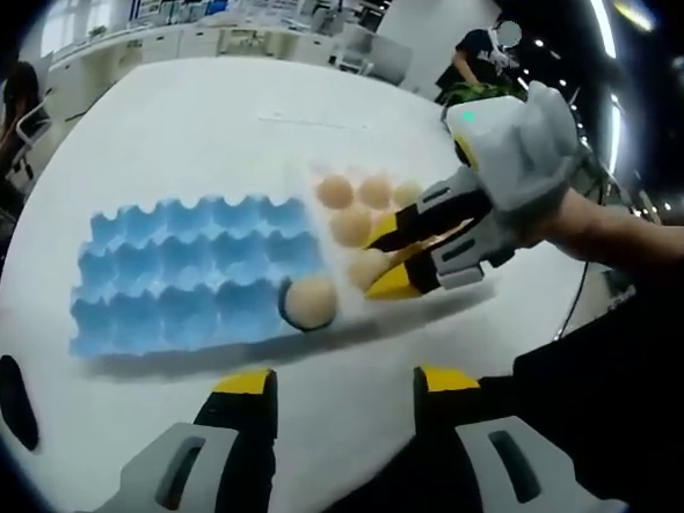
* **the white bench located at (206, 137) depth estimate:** 32 centimeters.
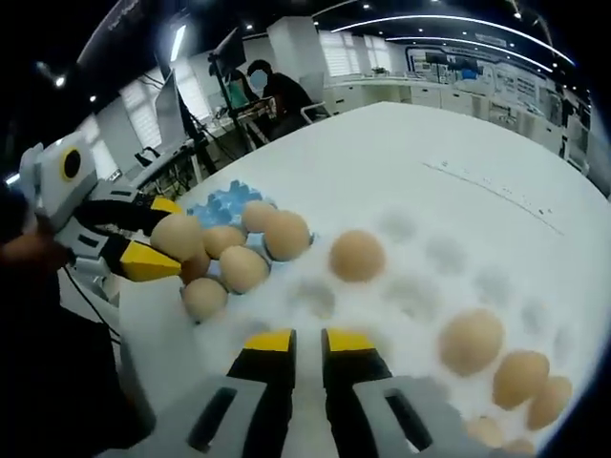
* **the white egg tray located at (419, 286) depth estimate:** 12 centimeters.
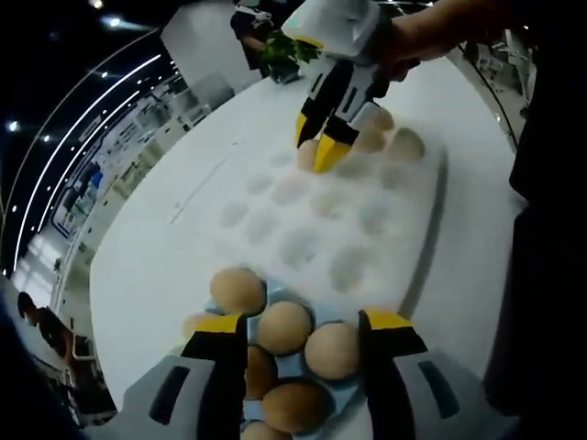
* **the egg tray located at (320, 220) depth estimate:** 18 centimeters.
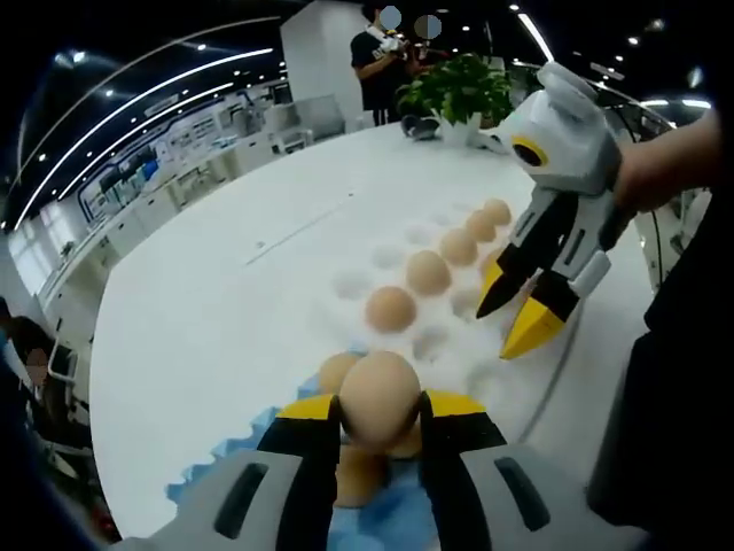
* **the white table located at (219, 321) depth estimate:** 26 centimeters.
